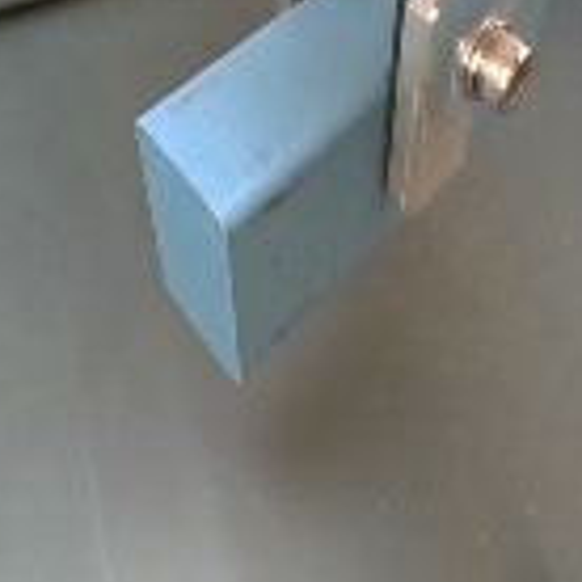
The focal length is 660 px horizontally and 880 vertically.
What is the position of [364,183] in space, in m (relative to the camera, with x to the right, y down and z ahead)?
(0.016, -0.017, 0.141)

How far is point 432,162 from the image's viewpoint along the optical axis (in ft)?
0.45

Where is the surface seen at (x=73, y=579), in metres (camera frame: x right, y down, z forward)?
(-0.059, 0.059, 0.185)

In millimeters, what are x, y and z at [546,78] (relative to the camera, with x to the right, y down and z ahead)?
(106, -66, 266)

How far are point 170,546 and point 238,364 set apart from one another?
0.07 metres

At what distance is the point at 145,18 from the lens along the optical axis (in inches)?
11.34

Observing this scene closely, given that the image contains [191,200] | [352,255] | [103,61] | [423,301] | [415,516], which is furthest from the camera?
[103,61]

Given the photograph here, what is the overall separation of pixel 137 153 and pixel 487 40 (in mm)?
164

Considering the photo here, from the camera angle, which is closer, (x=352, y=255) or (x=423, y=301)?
(x=352, y=255)

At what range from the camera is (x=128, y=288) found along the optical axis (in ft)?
0.74

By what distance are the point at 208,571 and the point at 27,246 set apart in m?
0.11

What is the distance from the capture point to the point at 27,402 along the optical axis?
20.8cm

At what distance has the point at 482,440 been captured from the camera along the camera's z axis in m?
0.20

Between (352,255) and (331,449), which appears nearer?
(352,255)

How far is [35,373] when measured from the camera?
8.37 inches

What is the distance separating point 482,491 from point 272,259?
100 mm

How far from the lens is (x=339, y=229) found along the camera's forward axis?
0.465 ft

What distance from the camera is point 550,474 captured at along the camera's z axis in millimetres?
193

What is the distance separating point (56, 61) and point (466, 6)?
0.686ft

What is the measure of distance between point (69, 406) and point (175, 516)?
0.145 feet

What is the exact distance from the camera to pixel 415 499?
0.19 metres

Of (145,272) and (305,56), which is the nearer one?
(305,56)

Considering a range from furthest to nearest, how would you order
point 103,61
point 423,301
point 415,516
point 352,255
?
point 103,61
point 423,301
point 415,516
point 352,255
